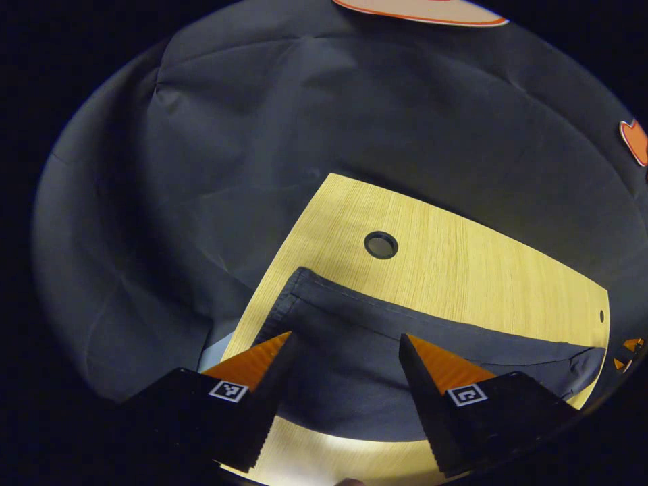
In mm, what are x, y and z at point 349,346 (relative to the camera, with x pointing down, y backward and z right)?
(158, -258, 31)

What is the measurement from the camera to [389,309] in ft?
0.956

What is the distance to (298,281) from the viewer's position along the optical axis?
31.1cm

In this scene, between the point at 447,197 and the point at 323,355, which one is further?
the point at 447,197

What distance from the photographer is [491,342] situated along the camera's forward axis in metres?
0.247

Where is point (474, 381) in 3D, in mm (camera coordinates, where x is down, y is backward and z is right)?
(80, -66, 73)

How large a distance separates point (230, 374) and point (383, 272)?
0.288 meters

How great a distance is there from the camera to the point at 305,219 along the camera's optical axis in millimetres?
390

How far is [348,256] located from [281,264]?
0.354ft

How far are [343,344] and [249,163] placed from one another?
18.01 inches

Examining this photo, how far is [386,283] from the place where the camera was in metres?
0.321

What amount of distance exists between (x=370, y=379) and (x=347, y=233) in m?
0.269

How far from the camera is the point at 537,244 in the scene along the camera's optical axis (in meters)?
0.375

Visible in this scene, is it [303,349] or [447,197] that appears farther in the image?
[447,197]

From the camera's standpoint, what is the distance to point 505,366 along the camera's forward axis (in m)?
0.212

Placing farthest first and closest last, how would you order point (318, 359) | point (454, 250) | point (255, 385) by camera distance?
point (454, 250) > point (318, 359) > point (255, 385)

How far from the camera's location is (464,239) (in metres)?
0.388

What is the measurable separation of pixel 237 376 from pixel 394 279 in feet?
0.950

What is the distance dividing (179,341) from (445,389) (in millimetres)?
901

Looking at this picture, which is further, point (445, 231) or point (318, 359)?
point (445, 231)

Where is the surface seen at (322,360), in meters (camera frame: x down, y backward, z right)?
(0.174, -0.246, -0.007)

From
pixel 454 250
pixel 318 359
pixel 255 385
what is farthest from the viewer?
pixel 454 250

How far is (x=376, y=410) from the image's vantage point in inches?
7.79
